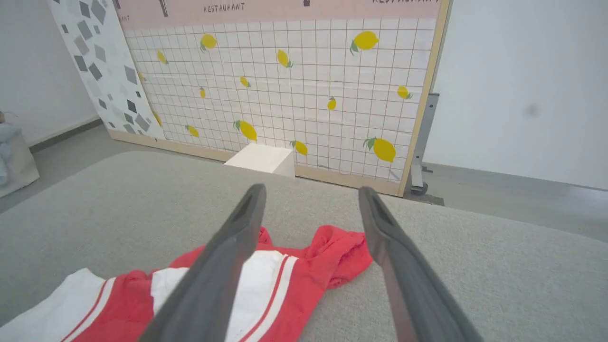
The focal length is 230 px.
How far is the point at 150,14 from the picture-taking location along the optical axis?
0.925 meters

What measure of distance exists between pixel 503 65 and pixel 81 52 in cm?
195.5

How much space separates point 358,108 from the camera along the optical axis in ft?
2.719

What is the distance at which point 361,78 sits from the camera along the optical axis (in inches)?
30.35

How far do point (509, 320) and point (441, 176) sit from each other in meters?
0.930

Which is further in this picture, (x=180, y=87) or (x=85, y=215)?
(x=180, y=87)

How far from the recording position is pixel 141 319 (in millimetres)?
231

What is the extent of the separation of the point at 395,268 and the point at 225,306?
51 millimetres

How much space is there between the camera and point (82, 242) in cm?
33.2

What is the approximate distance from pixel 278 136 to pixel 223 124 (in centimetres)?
29.2

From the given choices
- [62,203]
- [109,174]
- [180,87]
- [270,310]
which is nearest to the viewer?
[270,310]

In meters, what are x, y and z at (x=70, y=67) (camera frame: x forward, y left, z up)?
(1.597, 1.685, 0.740)

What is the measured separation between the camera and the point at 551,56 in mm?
693

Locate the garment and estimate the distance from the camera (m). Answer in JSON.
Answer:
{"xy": [332, 257], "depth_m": 0.238}

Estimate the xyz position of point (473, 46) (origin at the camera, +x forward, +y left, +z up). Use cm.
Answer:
(75.8, -56.6, 41.0)

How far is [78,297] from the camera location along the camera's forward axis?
25.5 centimetres

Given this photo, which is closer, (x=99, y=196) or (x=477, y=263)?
(x=477, y=263)

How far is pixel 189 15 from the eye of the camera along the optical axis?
0.871 meters
